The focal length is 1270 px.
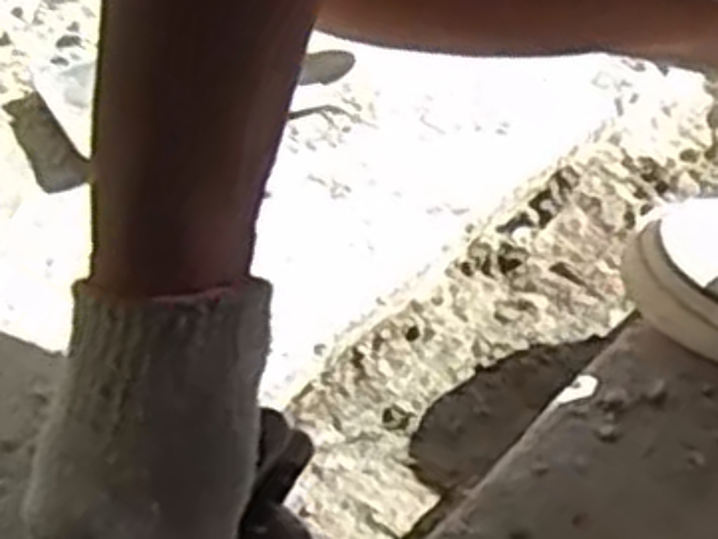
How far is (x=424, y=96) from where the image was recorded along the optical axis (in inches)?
28.08

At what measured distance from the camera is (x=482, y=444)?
0.614 meters

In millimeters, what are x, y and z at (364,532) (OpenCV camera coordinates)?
(2, 118, 570)

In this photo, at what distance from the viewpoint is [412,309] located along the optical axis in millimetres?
645

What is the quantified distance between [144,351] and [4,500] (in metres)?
0.205

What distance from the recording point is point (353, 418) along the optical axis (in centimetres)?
61.1

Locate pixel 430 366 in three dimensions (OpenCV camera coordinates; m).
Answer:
(0.034, 0.049, 0.642)

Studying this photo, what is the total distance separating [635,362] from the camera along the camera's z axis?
602 mm

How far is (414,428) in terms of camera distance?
615mm

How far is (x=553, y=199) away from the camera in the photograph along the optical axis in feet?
2.311

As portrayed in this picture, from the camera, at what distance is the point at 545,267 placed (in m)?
0.694

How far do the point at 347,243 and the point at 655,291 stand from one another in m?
0.145

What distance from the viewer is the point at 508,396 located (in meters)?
0.637

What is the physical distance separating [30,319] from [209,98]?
0.259m

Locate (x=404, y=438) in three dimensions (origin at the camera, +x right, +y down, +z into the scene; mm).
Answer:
(21, 81, 609)
